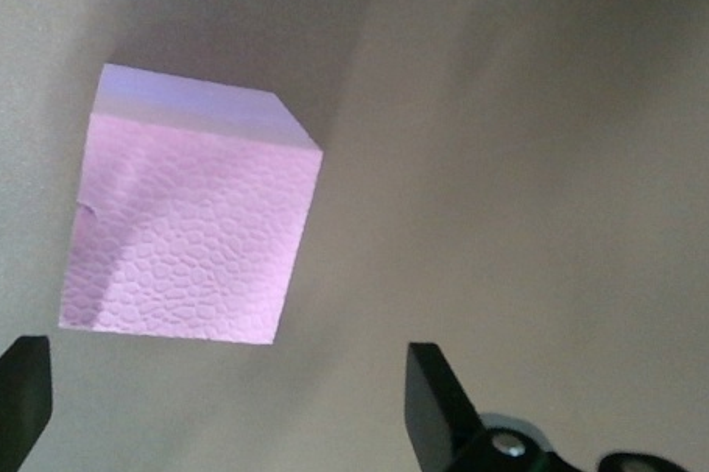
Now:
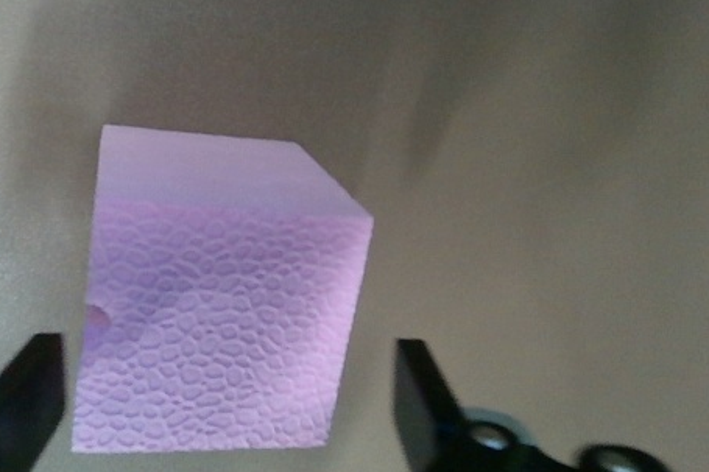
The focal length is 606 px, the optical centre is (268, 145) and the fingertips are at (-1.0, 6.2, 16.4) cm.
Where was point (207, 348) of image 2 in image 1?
[176, 249]
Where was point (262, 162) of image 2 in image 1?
[239, 106]
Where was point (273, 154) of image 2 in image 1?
[250, 99]
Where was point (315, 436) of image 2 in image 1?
[263, 335]
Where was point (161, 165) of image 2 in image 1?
[152, 97]
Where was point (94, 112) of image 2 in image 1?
[98, 55]
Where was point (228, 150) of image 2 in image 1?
[211, 92]
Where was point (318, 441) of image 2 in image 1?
[266, 340]
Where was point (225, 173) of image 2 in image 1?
[205, 109]
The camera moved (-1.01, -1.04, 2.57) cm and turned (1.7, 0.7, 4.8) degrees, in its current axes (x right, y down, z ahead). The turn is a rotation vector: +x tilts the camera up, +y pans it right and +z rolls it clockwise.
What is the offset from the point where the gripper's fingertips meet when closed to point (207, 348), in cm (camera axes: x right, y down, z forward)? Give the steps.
Match in image 1: (176, 249)
Lens distortion: small
Without the rotation = (176, 249) rotated by (-1.7, -0.7, -4.8) degrees = (178, 276)
Parallax in y = 276 - 348 = -72 px
Pixels from centre = 276 - 145 = 131 px
Depth = (focal length * move down - pixels from centre * move ahead) / parallax = (606 * (-1.04) - 131 * 2.57) / (-72) = (-630.24 - 336.67) / (-72) = -966.91 / (-72) = 13.4 cm
Right of the camera = (x - centre x) * depth / focal length = (207 - 268) * 13.4 / 606 = -1.3 cm
Down from the camera = (y - centre y) * depth / focal length = (348 - 145) * 13.4 / 606 = 4.5 cm
Offset = (right, down, depth) - fingertips = (-1.3, 4.5, 13.4) - (-1.0, 6.2, 16.4) = (-0.3, -1.7, -3.0) cm
Would closing now pinch that exact spot? no
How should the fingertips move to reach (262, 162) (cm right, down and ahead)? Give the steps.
Match in image 1: (239, 106)
Lens distortion: small
Without the rotation = (239, 106) rotated by (-1.7, -0.7, -4.8) degrees = (229, 127)
Parallax in y = 127 - 162 = -35 px
Pixels from centre = 127 - 145 = -18 px
Depth = (focal length * move down - pixels from centre * move ahead) / parallax = (606 * (-1.04) - (-18) * 2.57) / (-35) = (-630.24 - (-46.26)) / (-35) = -583.98 / (-35) = 16.7 cm
Right of the camera = (x - centre x) * depth / focal length = (262 - 268) * 16.7 / 606 = -0.2 cm
Down from the camera = (y - centre y) * depth / focal length = (162 - 145) * 16.7 / 606 = 0.5 cm
Offset = (right, down, depth) - fingertips = (-0.2, 0.5, 16.7) - (-1.0, 6.2, 16.4) = (0.8, -5.7, 0.3) cm
Would closing now pinch that exact spot? no
